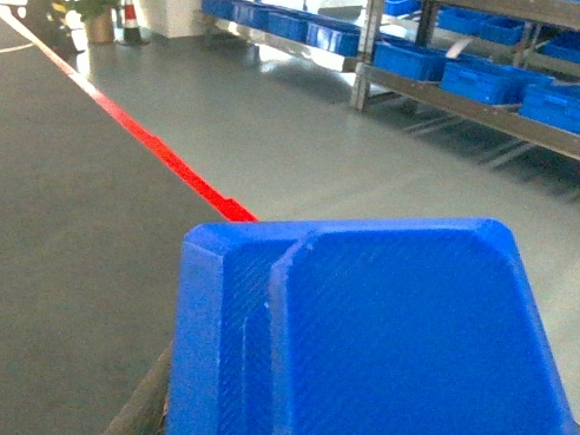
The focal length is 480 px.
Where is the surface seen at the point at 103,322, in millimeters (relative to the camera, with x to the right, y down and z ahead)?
(-193, 109, 488)

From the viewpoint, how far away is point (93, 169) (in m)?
0.775

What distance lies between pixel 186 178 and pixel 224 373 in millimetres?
726

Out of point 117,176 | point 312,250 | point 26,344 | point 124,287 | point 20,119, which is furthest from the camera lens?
point 20,119

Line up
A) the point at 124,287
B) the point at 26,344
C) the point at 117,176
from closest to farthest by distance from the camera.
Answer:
the point at 26,344 → the point at 124,287 → the point at 117,176

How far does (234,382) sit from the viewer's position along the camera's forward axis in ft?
0.204

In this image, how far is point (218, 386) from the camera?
63 mm

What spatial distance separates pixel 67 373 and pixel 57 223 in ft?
0.885

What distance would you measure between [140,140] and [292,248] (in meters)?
0.869

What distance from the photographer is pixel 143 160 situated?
81.2 cm

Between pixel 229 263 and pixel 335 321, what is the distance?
0.063 ft

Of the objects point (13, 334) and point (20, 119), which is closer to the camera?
point (13, 334)

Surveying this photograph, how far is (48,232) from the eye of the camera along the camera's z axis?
2.025 feet

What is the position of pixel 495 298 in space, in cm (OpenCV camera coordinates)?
(2.6, 1.0, 6.1)

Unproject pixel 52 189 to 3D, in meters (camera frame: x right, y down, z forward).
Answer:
(-0.359, -0.043, 0.715)

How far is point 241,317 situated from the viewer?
67 mm

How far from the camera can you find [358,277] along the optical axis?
0.061 meters

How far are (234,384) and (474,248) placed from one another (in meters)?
0.037

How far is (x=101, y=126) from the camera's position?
92.2 centimetres

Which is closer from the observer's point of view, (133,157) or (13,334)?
(13,334)

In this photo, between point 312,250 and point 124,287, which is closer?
point 312,250

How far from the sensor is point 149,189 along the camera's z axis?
0.731 m

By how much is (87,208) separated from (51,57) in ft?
2.556
